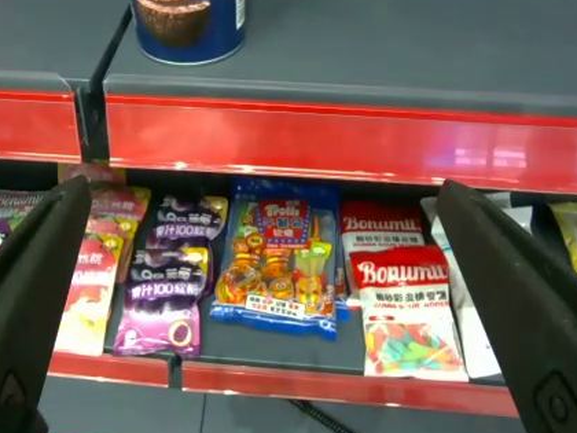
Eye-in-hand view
measured depth of the spot at pixel (492, 136) ... 25 cm
the spot at pixel (113, 341) depth beyond the spot at pixel (525, 80) ... 29 cm
straight-line distance the spot at pixel (113, 341) to the spot at pixel (532, 314) ... 55 cm
the spot at pixel (392, 429) z-depth ... 92 cm
camera proximity the spot at pixel (532, 314) vs the spot at pixel (452, 342) ... the spot at pixel (532, 314)
depth at the spot at pixel (17, 206) ... 67 cm
d(the spot at pixel (452, 342), the spot at pixel (17, 206)) ... 66 cm
the spot at pixel (525, 80) ↔ the spot at pixel (392, 429) distance ... 83 cm
